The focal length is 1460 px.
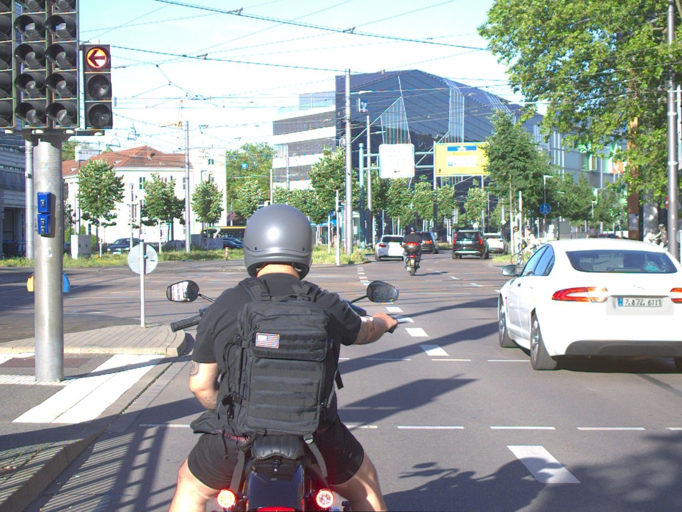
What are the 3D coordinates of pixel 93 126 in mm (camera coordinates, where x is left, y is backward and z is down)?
(2341, -13762, -1209)

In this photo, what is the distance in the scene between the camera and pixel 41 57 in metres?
13.7

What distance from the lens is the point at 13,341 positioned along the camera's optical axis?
1931 cm

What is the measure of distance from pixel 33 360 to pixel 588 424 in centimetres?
727

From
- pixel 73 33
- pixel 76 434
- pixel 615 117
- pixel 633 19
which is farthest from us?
pixel 615 117

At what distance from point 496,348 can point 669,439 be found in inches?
313

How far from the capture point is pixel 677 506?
27.1 feet

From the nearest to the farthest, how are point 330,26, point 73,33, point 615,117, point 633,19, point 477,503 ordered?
point 477,503, point 73,33, point 330,26, point 633,19, point 615,117

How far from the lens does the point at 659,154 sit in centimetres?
6430

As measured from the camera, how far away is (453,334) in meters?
21.2

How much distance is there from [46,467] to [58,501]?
53cm

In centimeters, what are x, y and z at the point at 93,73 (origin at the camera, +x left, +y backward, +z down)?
(233, -1371, -171)

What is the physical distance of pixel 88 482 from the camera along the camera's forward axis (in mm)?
8811

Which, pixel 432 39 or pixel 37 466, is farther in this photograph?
pixel 432 39

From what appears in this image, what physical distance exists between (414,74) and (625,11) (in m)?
30.8

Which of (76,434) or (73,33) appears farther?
(73,33)

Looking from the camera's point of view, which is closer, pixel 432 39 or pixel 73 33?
pixel 73 33

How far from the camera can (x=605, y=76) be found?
222ft

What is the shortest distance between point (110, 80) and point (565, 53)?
52.5 m

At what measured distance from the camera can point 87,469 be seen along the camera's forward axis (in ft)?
30.2

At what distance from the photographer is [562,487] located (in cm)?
883

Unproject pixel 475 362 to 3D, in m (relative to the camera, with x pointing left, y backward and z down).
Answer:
(-1.58, -17.07, 1.23)

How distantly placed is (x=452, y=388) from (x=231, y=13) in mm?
14898
